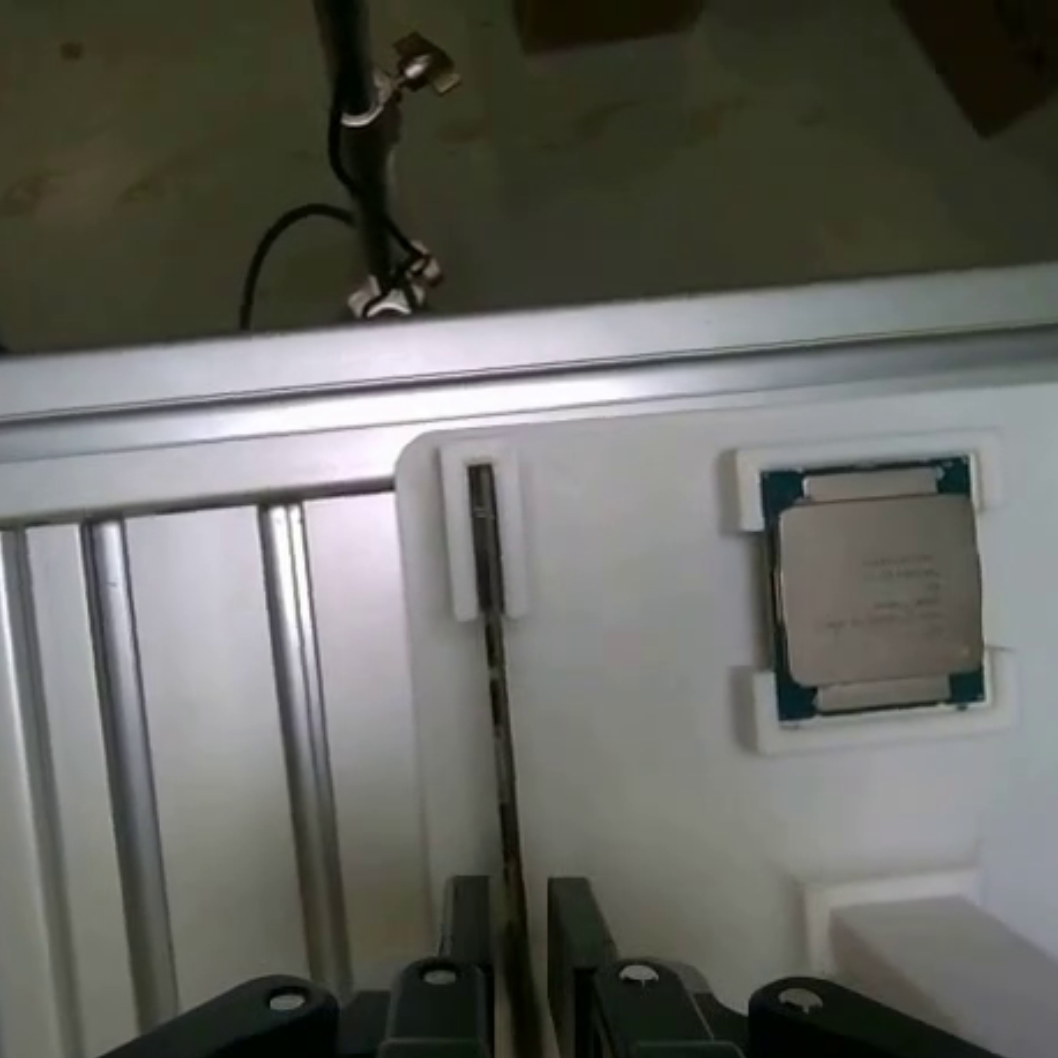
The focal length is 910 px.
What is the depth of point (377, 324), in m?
0.204
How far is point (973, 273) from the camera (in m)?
0.208
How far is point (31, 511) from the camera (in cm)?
20.1
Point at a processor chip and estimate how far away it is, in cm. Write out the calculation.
Location: (874, 544)
Edges: (865, 464), (884, 709)
Size in pixels = sqrt((884 - 865)^2 + (709 - 464)^2) = 246 px
True size ≈ 5.2 cm
Distance from the camera = focal length * true size / size in pixels = 910 * 5.2 / 246 = 19.2 cm
